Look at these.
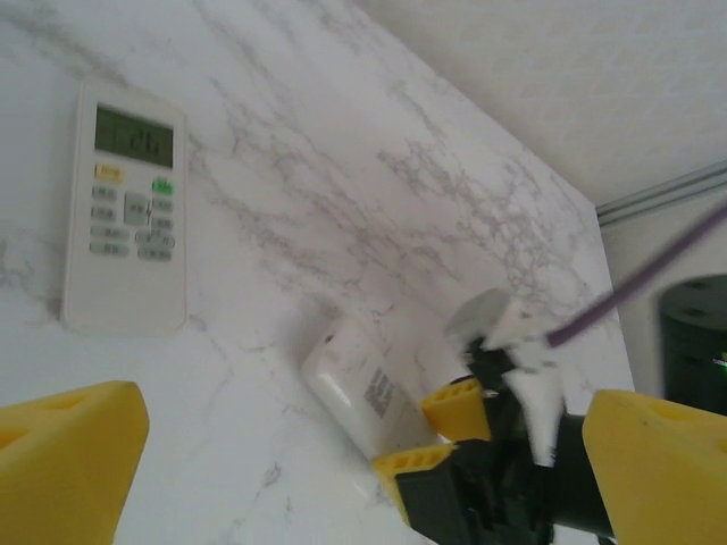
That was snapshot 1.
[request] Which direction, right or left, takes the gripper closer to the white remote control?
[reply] Left
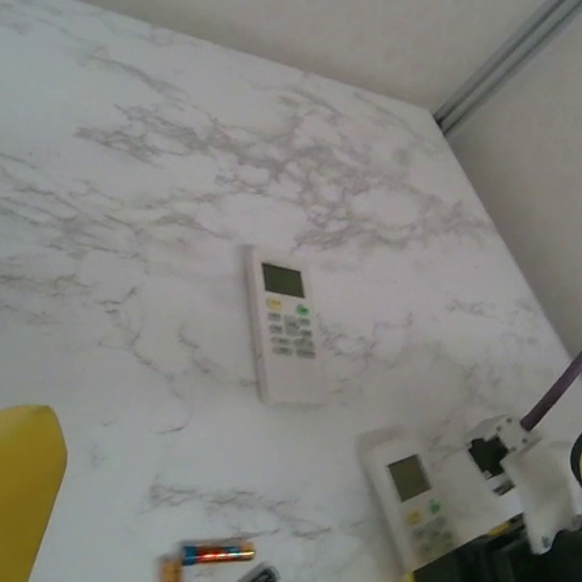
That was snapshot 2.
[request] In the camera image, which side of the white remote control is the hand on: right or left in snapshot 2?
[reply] Left
